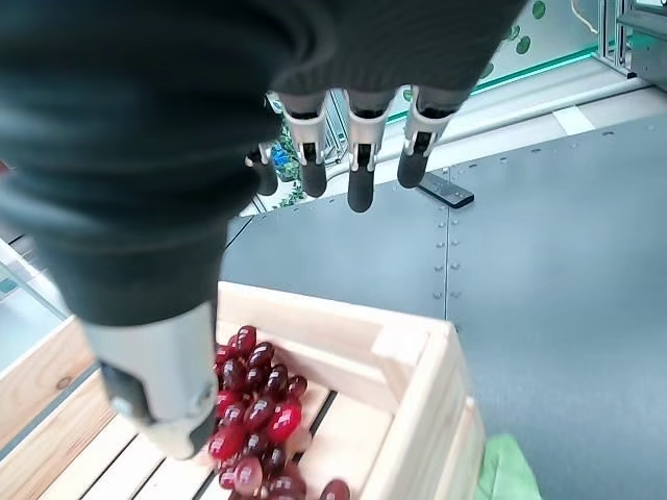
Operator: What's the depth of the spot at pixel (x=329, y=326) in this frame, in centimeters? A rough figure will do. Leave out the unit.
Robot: 22
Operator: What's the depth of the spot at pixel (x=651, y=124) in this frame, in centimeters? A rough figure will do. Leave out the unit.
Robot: 48
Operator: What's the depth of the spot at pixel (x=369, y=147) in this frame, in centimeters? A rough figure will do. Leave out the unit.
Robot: 17
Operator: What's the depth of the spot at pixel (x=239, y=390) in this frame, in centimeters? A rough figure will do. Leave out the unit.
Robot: 26
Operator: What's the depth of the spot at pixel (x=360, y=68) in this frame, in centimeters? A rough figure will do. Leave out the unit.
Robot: 7
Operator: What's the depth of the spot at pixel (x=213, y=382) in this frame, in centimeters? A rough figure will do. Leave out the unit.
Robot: 8
